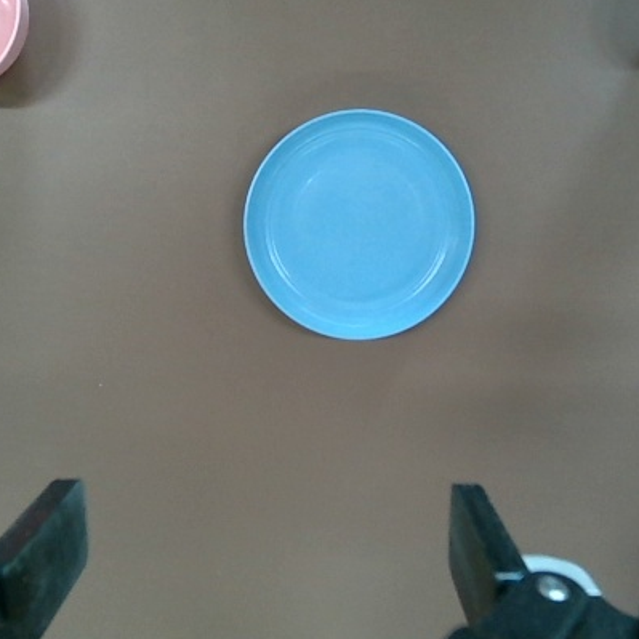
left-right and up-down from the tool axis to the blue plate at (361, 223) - right by 56mm; up by 58mm
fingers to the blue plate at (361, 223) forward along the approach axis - 396mm
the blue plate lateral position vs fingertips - right by 56mm
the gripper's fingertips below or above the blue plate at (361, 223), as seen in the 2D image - below
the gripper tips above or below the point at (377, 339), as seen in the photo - below
